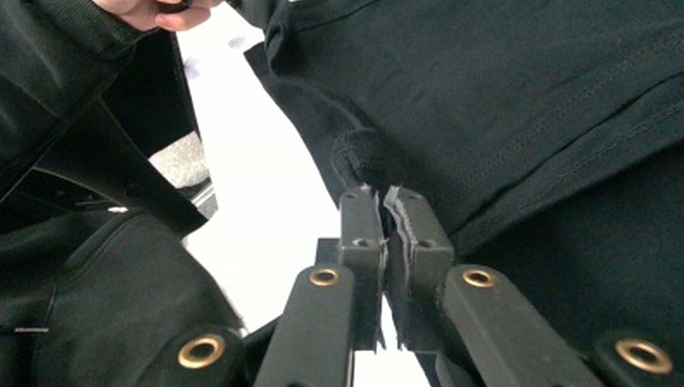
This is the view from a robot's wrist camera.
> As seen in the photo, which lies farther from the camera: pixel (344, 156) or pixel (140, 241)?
pixel (140, 241)
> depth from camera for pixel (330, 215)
~7.9in
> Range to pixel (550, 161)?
~5.3in
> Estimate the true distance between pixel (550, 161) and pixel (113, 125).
~18.3in
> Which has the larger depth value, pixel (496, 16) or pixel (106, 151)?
pixel (106, 151)
